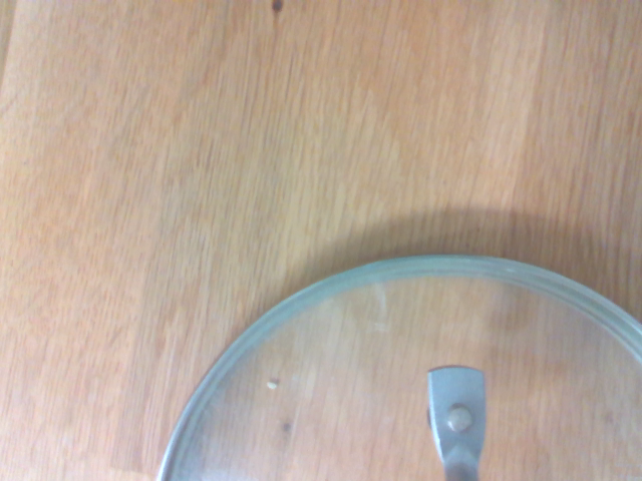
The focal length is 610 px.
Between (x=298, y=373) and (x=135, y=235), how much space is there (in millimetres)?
61

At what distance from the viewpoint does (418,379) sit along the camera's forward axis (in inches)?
6.76

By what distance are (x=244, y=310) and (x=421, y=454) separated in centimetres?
6.4

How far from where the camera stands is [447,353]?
0.17 meters

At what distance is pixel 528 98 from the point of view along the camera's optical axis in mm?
172

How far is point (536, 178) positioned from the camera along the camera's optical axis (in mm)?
172

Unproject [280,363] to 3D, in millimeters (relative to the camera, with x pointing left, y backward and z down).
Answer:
(12, -172, 36)

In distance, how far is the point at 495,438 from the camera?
0.562 feet

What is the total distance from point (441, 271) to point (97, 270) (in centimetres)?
9.8

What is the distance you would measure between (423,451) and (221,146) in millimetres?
103

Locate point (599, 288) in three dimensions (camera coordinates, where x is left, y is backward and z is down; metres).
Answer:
(-0.077, -0.171, 0.015)

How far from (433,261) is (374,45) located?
6.3 centimetres

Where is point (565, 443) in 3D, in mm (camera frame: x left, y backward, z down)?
(-67, -171, 58)

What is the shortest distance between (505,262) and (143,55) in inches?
4.62

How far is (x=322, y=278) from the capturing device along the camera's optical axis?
6.80 inches

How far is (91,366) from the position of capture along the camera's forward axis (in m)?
0.17

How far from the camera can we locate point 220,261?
17.3cm

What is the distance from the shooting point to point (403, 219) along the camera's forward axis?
173mm
